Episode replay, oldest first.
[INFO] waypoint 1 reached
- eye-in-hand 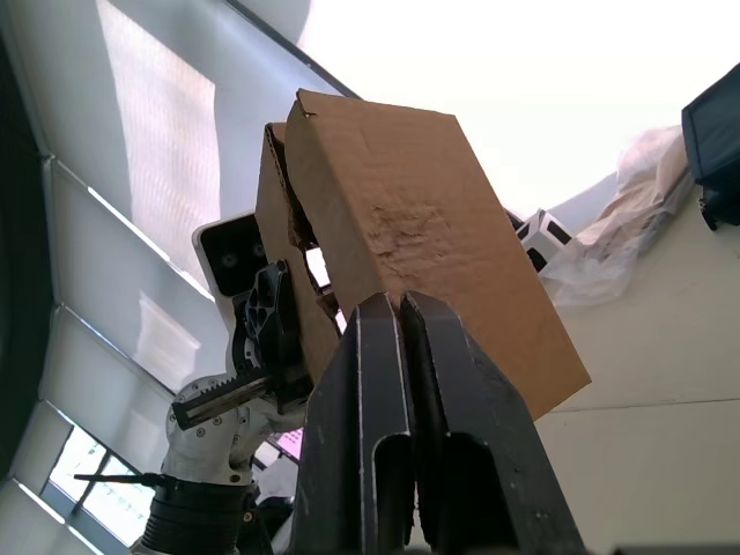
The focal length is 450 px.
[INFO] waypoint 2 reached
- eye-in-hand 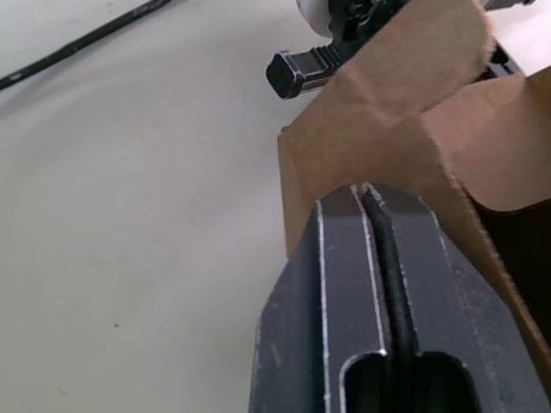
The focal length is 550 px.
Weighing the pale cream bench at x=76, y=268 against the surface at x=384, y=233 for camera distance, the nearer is the surface at x=384, y=233.
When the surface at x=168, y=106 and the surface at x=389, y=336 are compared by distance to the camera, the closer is the surface at x=389, y=336.
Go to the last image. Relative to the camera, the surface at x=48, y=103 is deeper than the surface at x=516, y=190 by 142 mm.
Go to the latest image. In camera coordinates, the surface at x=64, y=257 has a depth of 209 mm.
